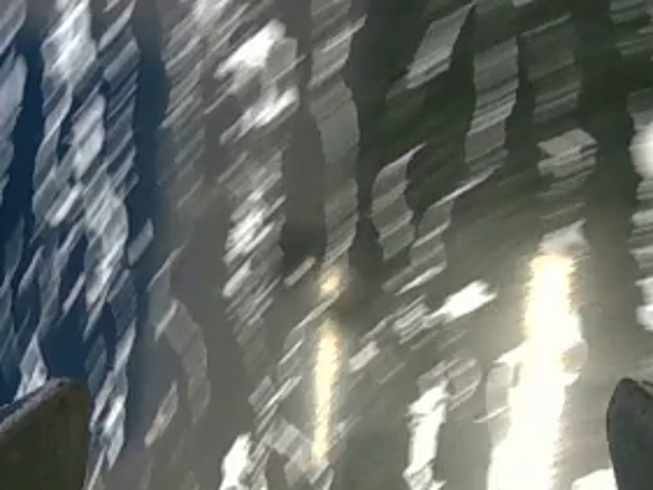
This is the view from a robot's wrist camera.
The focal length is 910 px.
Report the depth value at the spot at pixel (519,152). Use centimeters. 34.3
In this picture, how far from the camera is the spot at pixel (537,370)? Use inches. 13.4
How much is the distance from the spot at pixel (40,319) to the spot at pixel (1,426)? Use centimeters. 41.0
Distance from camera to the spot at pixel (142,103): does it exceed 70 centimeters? no
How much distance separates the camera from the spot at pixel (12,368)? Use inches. 21.0
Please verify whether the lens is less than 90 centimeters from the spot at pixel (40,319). yes
